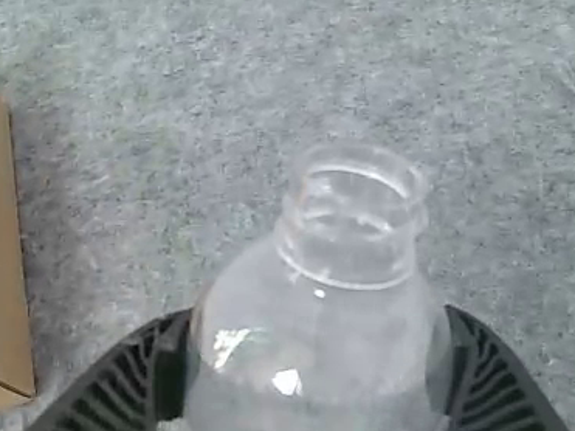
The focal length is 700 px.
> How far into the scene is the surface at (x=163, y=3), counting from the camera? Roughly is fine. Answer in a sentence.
The scene depth at the surface at (x=163, y=3) is 16 inches.
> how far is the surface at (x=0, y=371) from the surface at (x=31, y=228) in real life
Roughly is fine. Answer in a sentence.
Measured point to point, the surface at (x=31, y=228) and the surface at (x=0, y=371) are 3 inches apart.
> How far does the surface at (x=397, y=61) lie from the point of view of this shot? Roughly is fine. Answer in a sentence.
The camera sees the surface at (x=397, y=61) at a depth of 14 inches.
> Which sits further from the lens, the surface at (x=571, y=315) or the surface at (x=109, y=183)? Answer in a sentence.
Ranking the surface at (x=109, y=183) and the surface at (x=571, y=315) by depth, the farther comes out as the surface at (x=109, y=183).
